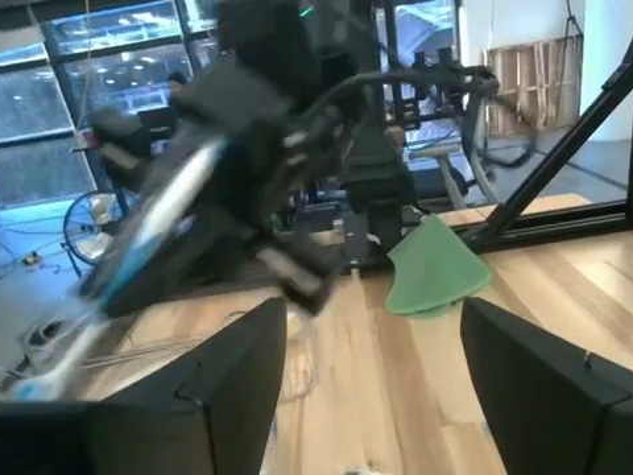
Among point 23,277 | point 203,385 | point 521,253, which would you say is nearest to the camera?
point 203,385

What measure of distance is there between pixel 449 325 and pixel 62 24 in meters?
4.831

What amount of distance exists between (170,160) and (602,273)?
0.493 meters

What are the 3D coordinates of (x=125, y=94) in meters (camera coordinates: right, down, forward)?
(-1.838, -1.384, 4.241)

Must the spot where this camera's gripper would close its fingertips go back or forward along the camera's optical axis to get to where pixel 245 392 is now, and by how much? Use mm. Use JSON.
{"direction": "back", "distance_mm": 37}

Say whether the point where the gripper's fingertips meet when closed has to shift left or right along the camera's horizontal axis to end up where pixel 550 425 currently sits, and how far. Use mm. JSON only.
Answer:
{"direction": "right", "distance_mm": 22}

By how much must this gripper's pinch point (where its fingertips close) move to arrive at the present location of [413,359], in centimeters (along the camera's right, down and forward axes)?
(7.8, 9.9, 30.2)

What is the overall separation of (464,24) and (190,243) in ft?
14.548

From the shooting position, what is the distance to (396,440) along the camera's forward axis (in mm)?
326

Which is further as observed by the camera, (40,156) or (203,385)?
(40,156)

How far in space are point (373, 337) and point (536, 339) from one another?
39.1cm

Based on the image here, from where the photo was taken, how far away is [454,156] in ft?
7.596

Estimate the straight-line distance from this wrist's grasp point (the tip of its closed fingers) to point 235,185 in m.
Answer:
0.152

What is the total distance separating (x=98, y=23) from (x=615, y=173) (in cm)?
461.1

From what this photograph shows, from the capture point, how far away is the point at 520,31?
389.3 centimetres

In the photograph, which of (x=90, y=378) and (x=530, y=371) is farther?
(x=90, y=378)

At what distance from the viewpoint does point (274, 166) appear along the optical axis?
24.5 cm

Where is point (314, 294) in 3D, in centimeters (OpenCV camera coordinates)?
(-0.1, 3.4, 25.2)

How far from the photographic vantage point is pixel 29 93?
4259 mm

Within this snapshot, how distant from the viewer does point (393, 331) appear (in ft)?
1.513

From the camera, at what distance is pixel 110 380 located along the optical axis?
470 millimetres

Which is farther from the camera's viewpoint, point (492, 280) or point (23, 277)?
point (23, 277)

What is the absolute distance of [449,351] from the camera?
412mm

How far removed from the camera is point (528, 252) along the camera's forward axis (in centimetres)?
56.5

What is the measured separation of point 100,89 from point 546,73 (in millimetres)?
4311

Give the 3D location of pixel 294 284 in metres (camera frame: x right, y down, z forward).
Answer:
(-0.013, 0.028, 0.258)

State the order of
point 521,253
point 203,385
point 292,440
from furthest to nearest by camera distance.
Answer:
point 521,253 > point 292,440 > point 203,385
